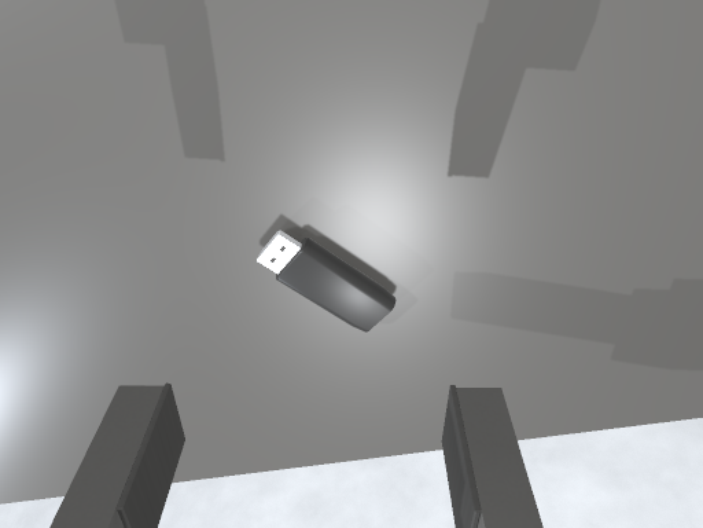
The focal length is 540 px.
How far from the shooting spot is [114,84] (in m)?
0.155

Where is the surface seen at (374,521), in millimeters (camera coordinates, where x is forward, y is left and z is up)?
(523, -22, -251)

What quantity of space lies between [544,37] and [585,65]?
0.046 ft

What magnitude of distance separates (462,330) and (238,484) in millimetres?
491

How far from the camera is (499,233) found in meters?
0.177

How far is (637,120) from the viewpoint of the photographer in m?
0.152

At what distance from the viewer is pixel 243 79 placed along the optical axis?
15.2 cm

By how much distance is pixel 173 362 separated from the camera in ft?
0.736

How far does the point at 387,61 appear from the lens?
0.481 feet

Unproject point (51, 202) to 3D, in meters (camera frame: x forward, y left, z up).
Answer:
(0.181, 0.102, 0.021)

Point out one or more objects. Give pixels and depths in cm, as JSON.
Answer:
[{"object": "plug", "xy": [327, 281], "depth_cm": 18.3}]

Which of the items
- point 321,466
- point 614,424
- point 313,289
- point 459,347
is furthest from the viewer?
point 321,466

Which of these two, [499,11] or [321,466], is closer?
[499,11]

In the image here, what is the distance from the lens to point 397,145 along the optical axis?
0.527 ft

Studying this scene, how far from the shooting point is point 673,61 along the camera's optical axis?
142 millimetres

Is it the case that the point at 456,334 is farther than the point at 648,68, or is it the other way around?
the point at 456,334

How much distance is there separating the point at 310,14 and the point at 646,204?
0.116 meters

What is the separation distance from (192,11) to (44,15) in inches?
1.63
